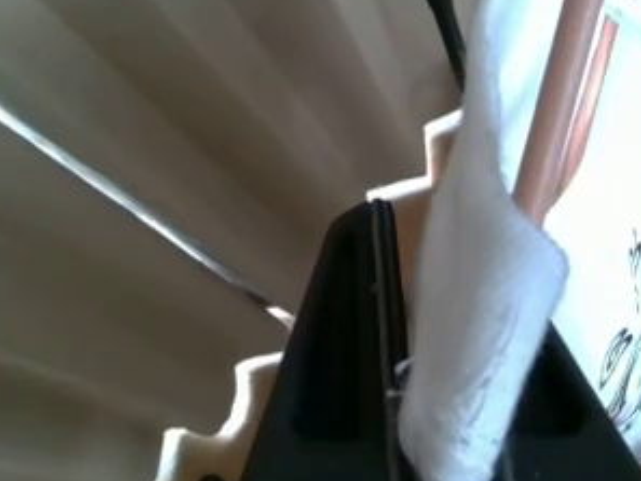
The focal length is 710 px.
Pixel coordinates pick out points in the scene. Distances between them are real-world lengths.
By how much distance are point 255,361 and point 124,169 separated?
64.9cm

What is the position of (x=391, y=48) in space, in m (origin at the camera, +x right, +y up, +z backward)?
(0.122, 0.327, -1.200)

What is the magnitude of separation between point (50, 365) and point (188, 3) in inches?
21.33

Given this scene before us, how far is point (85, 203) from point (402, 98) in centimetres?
63.6

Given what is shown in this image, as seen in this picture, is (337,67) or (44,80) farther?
(337,67)

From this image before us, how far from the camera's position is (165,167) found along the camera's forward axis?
967mm

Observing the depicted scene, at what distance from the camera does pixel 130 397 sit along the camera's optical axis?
1.21 metres

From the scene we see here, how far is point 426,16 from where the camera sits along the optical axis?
3.994ft

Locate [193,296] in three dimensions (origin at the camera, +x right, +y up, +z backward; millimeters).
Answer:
(-208, -92, -1171)

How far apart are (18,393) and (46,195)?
1.107 feet

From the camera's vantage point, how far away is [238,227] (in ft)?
3.81

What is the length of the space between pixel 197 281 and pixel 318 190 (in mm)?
269

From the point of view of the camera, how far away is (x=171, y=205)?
101.4cm

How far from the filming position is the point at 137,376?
1186 mm

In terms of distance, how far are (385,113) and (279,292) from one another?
0.40 m

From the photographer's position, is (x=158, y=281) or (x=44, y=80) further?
(x=158, y=281)

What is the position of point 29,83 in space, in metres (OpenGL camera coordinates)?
(-0.302, 0.164, -0.752)

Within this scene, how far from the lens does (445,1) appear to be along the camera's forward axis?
729mm

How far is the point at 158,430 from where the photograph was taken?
4.441ft

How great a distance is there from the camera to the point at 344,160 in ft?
4.24
